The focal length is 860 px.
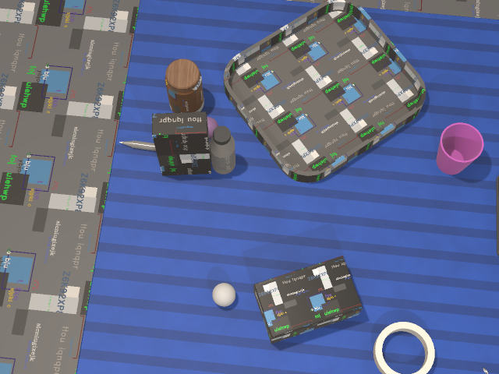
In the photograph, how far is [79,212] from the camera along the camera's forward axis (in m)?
2.343

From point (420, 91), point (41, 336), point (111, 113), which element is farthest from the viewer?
point (111, 113)

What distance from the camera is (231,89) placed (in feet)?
5.291

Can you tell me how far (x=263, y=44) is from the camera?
1618 mm

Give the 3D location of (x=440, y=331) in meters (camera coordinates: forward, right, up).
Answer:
(1.458, 0.323, -0.245)

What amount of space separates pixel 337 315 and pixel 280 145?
34.3 cm

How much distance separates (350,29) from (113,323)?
712 millimetres

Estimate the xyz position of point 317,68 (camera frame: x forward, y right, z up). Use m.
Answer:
(1.629, 0.129, 0.225)

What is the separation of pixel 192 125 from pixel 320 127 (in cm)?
29.7

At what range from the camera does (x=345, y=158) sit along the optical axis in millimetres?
1529

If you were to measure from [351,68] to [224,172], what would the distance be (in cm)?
32.0

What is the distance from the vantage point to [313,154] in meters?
1.567

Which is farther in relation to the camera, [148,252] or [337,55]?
[337,55]

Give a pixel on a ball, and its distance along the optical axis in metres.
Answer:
(224, 294), 1.439 metres

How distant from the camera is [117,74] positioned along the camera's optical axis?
249.0 centimetres

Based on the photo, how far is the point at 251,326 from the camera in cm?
146.0

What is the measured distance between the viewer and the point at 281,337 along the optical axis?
1.423 metres
